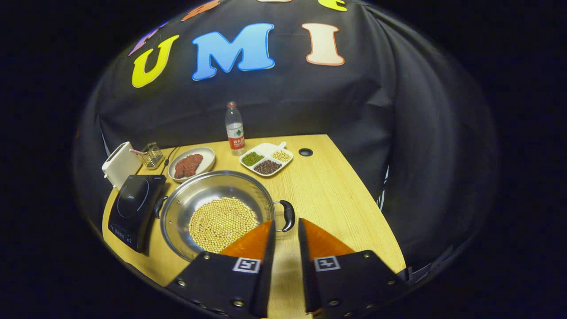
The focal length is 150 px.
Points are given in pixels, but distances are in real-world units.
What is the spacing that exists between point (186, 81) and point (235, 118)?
1.101ft

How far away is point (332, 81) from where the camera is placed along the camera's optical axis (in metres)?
0.472

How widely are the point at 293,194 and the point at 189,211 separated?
0.918 feet

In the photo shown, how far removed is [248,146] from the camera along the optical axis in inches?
22.65

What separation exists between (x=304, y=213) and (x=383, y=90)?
660 millimetres

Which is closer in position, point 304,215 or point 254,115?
point 304,215

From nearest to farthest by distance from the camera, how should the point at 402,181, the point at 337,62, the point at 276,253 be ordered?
the point at 276,253, the point at 337,62, the point at 402,181

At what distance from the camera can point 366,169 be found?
66.1cm

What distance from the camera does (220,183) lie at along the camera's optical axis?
33.7 cm

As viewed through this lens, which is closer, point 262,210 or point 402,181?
point 262,210

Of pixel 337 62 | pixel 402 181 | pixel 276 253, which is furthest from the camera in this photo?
pixel 402 181

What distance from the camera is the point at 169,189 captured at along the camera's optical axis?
1.219ft

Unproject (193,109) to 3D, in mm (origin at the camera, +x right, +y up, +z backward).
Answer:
(-404, 271, -494)

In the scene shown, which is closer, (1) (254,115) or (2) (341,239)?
(2) (341,239)

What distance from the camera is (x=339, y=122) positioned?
0.609 metres

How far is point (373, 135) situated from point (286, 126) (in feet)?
1.373

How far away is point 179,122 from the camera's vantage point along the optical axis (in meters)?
0.513

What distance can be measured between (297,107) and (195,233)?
604 millimetres

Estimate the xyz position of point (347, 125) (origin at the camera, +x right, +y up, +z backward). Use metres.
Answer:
(0.299, 0.204, -0.608)

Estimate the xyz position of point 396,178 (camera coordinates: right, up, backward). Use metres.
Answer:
(0.548, -0.088, -0.532)

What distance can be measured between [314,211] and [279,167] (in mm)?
191

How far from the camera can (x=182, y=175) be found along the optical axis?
0.403m

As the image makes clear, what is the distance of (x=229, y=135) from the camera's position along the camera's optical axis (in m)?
0.471
